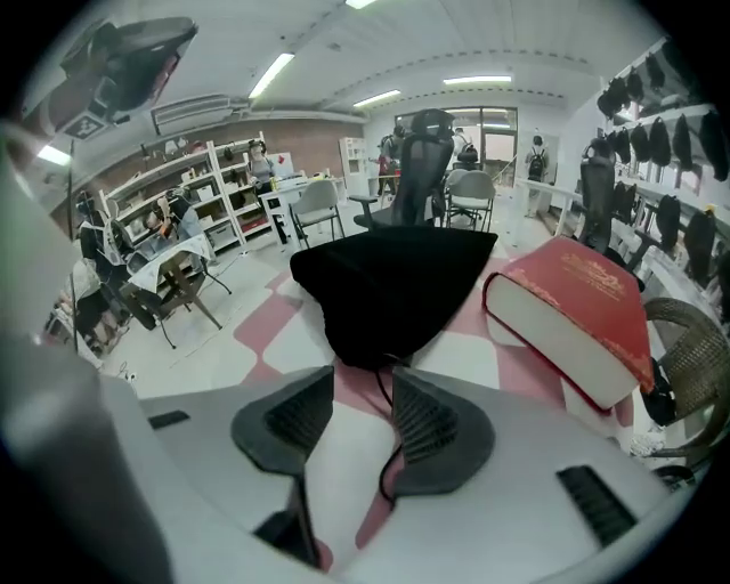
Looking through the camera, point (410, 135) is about 26.6 in away.
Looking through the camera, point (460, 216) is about 102.6 in away.
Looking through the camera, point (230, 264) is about 85.4 in away.
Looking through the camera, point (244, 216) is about 118.6 in away.
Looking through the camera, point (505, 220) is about 92.1 in away.
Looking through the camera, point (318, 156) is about 155.1 in away.
